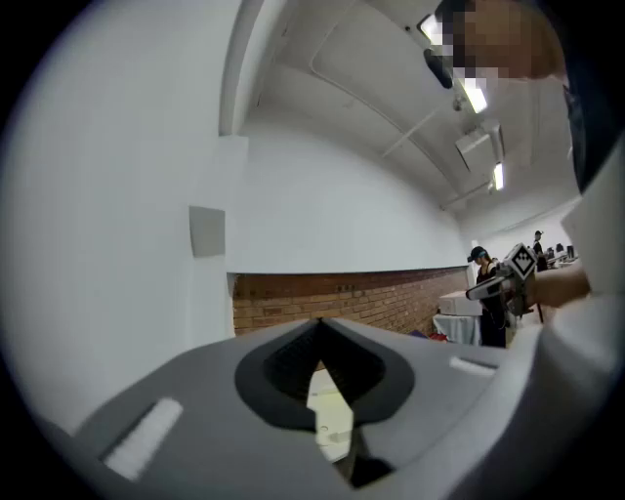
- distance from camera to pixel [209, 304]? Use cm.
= 53.5
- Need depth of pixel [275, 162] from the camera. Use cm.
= 94.8
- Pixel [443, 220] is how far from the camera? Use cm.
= 248.3
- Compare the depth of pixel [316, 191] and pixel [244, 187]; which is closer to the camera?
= pixel [244, 187]
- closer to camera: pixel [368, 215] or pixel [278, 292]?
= pixel [278, 292]
